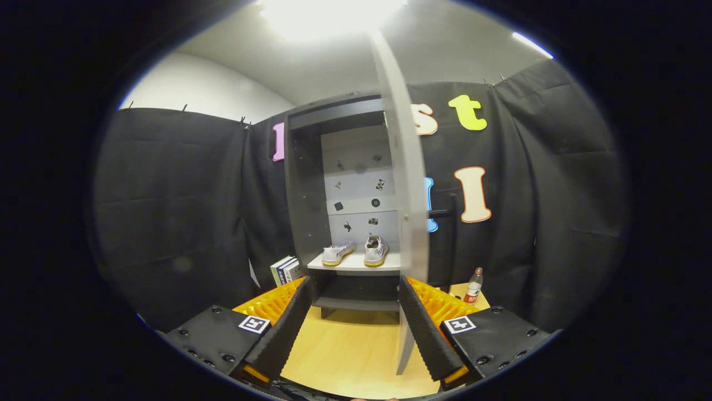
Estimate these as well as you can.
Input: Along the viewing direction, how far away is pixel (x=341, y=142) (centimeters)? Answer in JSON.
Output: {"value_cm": 81.6}
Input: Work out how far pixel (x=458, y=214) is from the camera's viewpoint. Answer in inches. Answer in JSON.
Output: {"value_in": 29.1}
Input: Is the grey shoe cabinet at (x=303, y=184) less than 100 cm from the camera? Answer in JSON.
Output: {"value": true}
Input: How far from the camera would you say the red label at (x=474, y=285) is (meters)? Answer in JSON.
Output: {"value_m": 0.519}
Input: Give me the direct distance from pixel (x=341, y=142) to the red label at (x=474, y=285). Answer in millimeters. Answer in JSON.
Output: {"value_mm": 905}
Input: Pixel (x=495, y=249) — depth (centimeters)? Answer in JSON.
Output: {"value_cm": 67.0}
